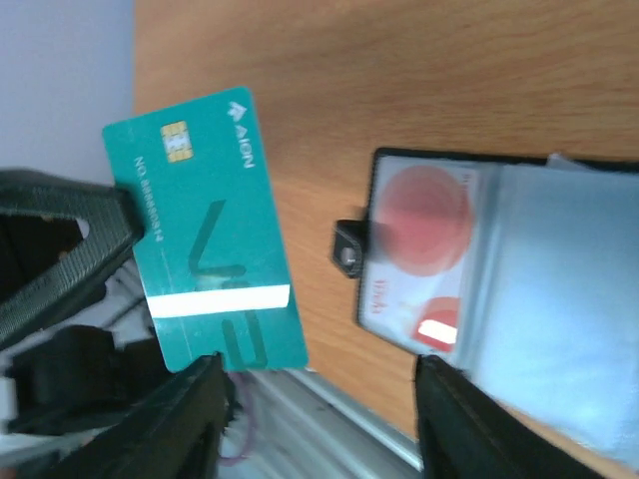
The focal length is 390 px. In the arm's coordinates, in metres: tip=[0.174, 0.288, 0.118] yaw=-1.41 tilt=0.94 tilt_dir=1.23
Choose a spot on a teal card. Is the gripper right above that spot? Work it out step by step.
Teal card: pixel (190, 159)
Where the gripper would land: (505, 312)
Error right in the picture ~ -0.040 m
Error up in the picture ~ 0.055 m
Picture right, in the arm's axes = (cos(yaw), sin(yaw)) = (cos(-1.41), sin(-1.41)) = (0.160, -0.987)
Picture up, in the arm's axes = (-sin(yaw), cos(yaw)) = (0.987, 0.160)
Move = error right * picture right + error up * picture up = -0.040 * (0.160, -0.987) + 0.055 * (0.987, 0.160) = (0.048, 0.048) m
Target = tip + move = (0.174, 0.288) + (0.048, 0.048) = (0.222, 0.336) m
Distance to move = sqrt(0.048**2 + 0.048**2) = 0.068 m
Lined up (within 0.02 m)? 0.068 >= 0.02, so no
